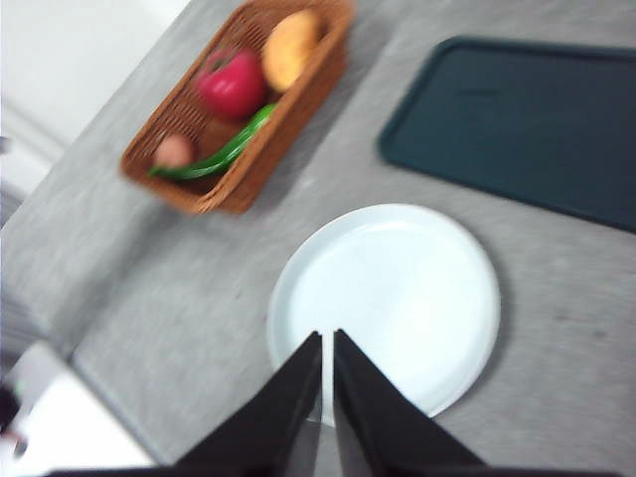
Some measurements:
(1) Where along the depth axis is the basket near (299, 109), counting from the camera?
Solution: 48.1 cm.
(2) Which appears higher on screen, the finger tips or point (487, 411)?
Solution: The finger tips.
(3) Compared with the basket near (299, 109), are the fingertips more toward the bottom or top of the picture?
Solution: Bottom.
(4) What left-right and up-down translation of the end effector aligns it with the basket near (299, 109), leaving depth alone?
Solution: Left by 2.8 cm and up by 2.6 cm.
